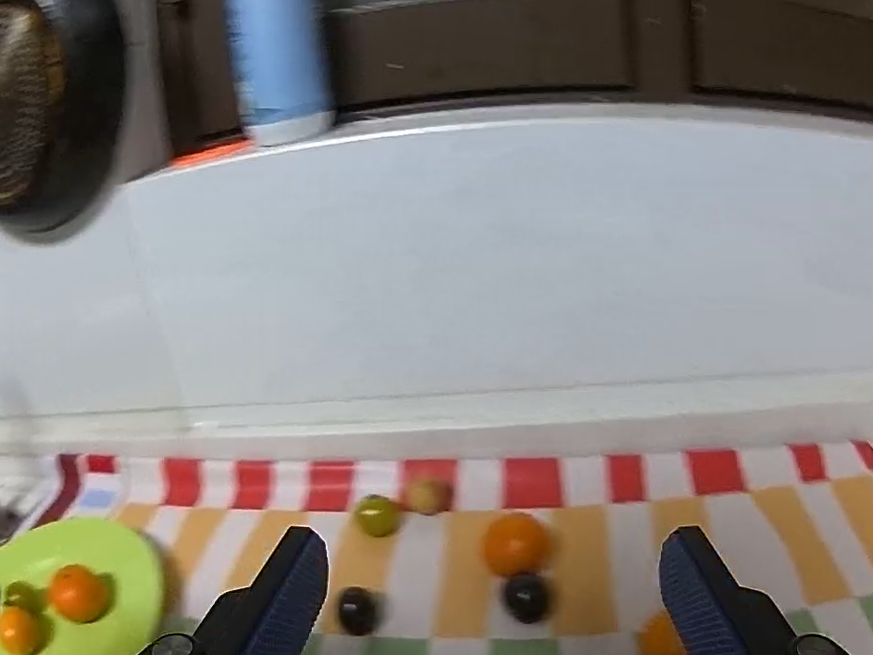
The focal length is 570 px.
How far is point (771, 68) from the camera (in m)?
0.351
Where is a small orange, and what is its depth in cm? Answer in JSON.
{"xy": [513, 546], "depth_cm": 31.9}
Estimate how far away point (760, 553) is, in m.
0.326
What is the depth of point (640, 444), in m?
0.409
